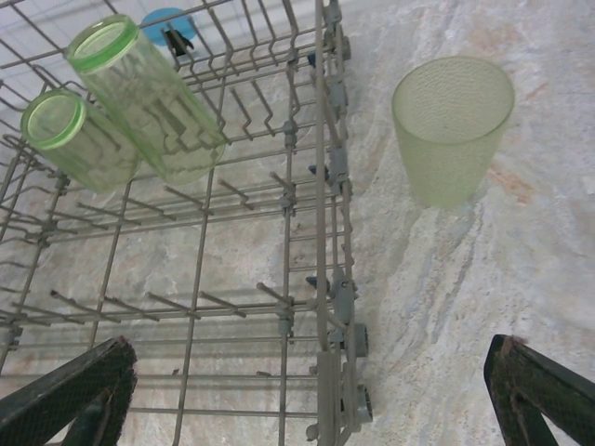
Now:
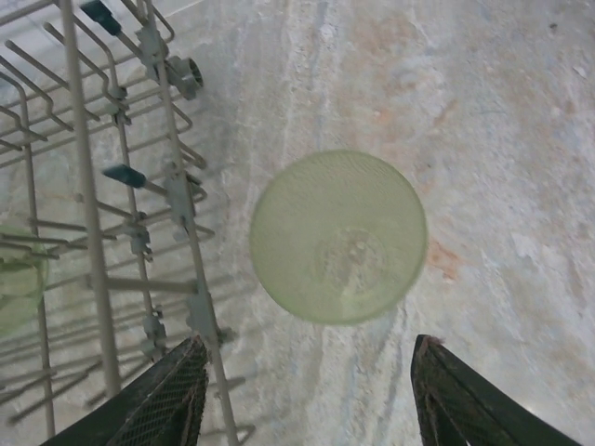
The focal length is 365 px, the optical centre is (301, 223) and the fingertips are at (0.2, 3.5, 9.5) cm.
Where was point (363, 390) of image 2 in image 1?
[438, 272]
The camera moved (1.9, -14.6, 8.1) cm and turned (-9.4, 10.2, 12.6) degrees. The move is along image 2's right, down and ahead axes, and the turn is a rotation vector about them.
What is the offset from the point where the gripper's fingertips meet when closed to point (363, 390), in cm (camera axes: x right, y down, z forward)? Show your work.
Same point in image 1: (438, 272)
Lens distortion: small
Without the rotation = (438, 272) rotated by (9.4, -10.2, -12.6) degrees = (368, 189)
Shift in y = 189 - 390 = -201 px
Pixels from centre = 189 - 223 = -34 px
Depth = (focal length * move down - pixels from centre * move ahead) / shift = (365 * (-14.6) - (-34) * 8.1) / (-201) = (-5329 - (-275.4)) / (-201) = -5053.6 / (-201) = 25.1 cm
Right of the camera = (x - centre x) * depth / focal length = (363 - 301) * 25.1 / 365 = 4.3 cm
Down from the camera = (y - centre y) * depth / focal length = (390 - 223) * 25.1 / 365 = 11.5 cm
From the fingertips = (right, down, depth) - fingertips = (4.3, 11.5, 25.1) - (0.2, 3.5, 9.5) = (4.1, 8.0, 15.6) cm
Is that point where the fingertips would close? no
